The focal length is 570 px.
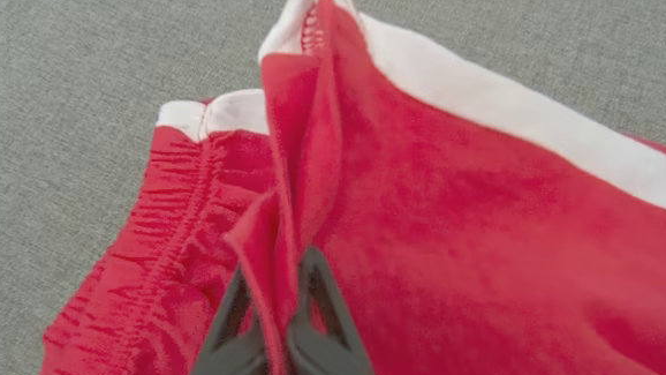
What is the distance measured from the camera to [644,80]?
0.193m

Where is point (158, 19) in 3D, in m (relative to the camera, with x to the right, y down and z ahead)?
(-0.066, -0.063, 0.218)

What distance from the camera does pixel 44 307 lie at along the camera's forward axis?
168 millimetres

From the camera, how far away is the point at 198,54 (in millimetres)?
208

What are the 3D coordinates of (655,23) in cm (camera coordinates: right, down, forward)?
(11.1, -5.6, 20.6)

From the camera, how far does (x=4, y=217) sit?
183 millimetres

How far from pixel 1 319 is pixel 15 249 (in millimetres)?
23

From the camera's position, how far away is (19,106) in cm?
20.2

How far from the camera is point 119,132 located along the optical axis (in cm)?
19.4

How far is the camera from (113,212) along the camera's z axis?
18.0cm

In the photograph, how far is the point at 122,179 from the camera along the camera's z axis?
18.6 centimetres
